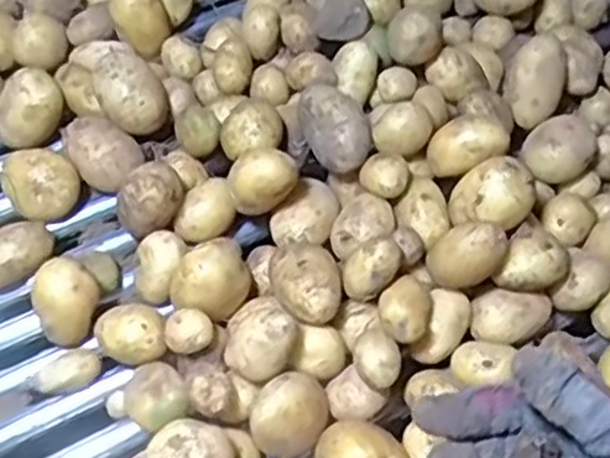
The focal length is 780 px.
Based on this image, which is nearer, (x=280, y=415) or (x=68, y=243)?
(x=280, y=415)

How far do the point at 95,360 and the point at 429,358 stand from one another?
202mm

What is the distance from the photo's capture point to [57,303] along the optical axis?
0.462m

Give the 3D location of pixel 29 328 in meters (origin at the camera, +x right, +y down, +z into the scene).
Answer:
(-0.176, 0.064, 0.504)

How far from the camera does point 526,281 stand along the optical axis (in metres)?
0.475

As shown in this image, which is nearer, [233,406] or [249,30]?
[233,406]

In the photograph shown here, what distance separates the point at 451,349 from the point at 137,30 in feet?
1.045

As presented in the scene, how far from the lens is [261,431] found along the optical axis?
17.05 inches

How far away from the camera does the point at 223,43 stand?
562mm

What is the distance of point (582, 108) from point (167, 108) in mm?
302

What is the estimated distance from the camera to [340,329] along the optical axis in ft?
1.562

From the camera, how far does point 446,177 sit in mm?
515

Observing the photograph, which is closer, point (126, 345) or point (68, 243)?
point (126, 345)

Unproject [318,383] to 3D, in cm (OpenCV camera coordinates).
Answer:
(0.8, 9.0, 45.6)

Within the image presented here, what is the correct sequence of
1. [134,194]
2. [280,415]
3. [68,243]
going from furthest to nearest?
[68,243] > [134,194] > [280,415]

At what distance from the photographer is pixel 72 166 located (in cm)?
52.6

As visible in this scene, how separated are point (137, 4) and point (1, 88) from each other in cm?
11.2

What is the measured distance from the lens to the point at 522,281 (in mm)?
476

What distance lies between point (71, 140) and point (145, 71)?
0.068m

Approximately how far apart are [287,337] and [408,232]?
110 mm

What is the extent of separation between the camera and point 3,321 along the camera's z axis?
50.3cm

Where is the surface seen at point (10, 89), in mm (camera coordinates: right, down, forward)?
(-197, -93, 530)

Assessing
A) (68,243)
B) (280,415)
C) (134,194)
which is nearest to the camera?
(280,415)
